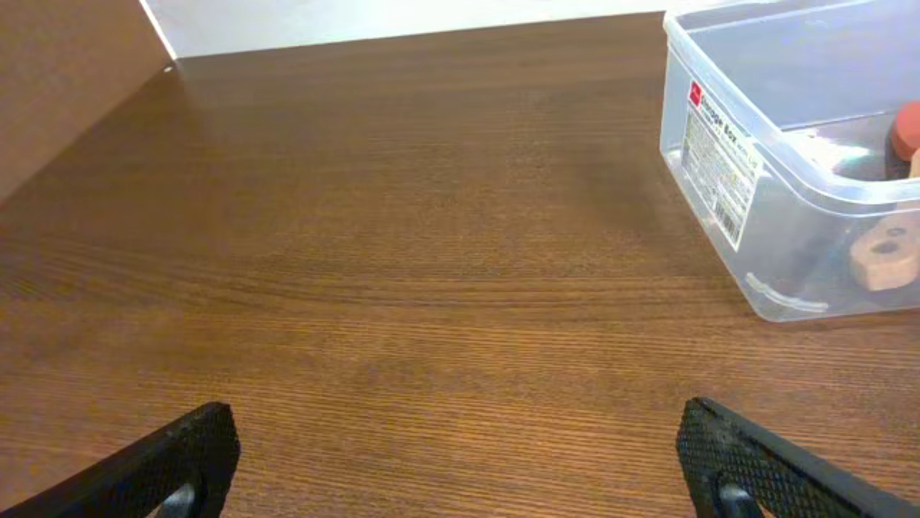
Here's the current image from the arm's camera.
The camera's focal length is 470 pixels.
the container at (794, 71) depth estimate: 0.308 m
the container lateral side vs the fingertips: right
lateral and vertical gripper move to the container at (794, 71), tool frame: 0.222 m right and 0.050 m up
